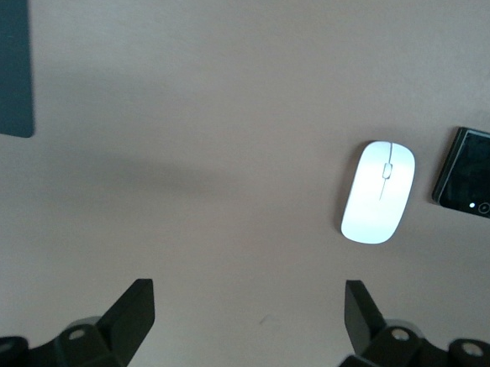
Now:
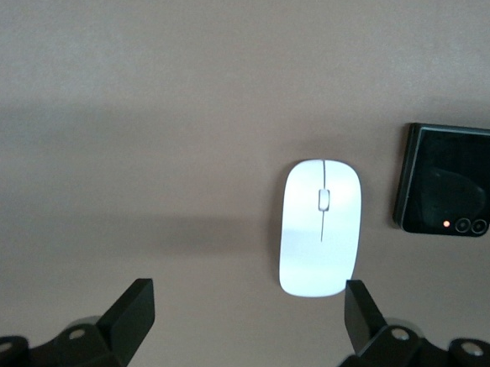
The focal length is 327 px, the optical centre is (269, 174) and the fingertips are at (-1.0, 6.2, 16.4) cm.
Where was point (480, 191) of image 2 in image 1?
out of view
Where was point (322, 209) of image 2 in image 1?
[384, 177]
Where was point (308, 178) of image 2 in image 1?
[378, 153]
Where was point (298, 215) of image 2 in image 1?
[366, 178]
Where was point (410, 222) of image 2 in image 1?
[445, 199]
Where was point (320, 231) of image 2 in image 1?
[380, 192]
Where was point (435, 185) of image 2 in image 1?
[469, 175]
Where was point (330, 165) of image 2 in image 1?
[396, 147]
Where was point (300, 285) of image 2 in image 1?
[356, 232]
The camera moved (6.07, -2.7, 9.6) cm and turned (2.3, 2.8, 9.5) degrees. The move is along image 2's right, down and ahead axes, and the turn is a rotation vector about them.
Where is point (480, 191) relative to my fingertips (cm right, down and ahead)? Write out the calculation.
Same point in image 1: out of view, so can't triangulate
Depth ≈ 24.3 cm
Right of the camera = (x − centre x) × depth ÷ focal length = (480 − 269) × 24.3 ÷ 327 = 15.7 cm
Down from the camera = (y − centre y) × depth ÷ focal length = (191 − 174) × 24.3 ÷ 327 = 1.3 cm
Offset = (right, down, depth) − fingertips = (15.7, 1.3, 24.3) − (-1.0, 6.2, 16.4) = (16.7, -4.9, 7.9) cm
If I closed now, would that point be between the fingertips? no
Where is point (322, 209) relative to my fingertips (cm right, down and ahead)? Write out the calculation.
Same point in image 1: (384, 177)
Lens distortion: small
Corrected for the turn = (384, 177) rotated by (-2.3, -2.8, -9.5) degrees = (366, 173)
Parallax in x = 366 − 322 = 44 px
Pixels from centre = 366 − 269 = 97 px
Depth = (focal length × move right − pixels from centre × move ahead) ÷ parallax = (327 × 6.07 − 97 × 9.6) ÷ 44 = (1984.89 − 931.2) ÷ 44 = 1053.69 ÷ 44 = 23.9 cm
Right of the camera = (x − centre x) × depth ÷ focal length = (322 − 269) × 23.9 ÷ 327 = 3.9 cm
Down from the camera = (y − centre y) × depth ÷ focal length = (209 − 174) × 23.9 ÷ 327 = 2.6 cm
Offset = (right, down, depth) − fingertips = (3.9, 2.6, 23.9) − (-1.0, 6.2, 16.4) = (4.9, -3.6, 7.5) cm
If I closed now, would that point be between the fingertips? no
